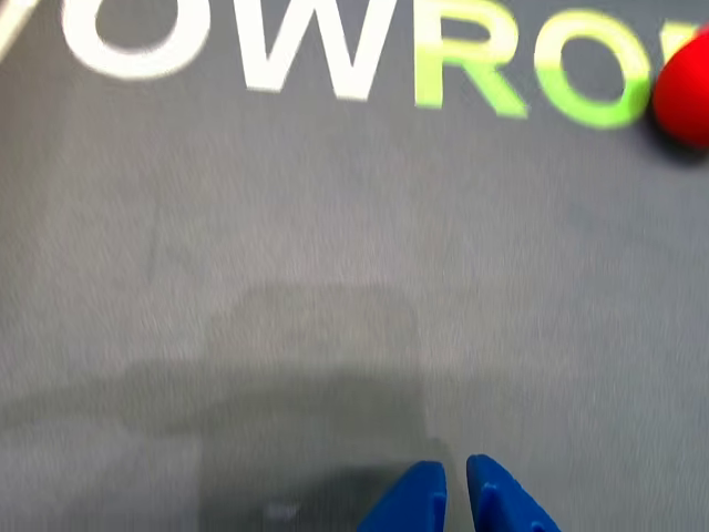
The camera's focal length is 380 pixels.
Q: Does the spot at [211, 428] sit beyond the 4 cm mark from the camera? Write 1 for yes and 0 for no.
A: 1
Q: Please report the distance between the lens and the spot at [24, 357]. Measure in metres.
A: 0.09 m
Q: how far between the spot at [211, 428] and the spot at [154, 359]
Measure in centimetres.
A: 2 cm
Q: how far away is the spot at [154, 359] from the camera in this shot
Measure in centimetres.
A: 9 cm
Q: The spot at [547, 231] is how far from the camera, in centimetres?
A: 11 cm
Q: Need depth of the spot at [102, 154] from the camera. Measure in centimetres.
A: 10 cm
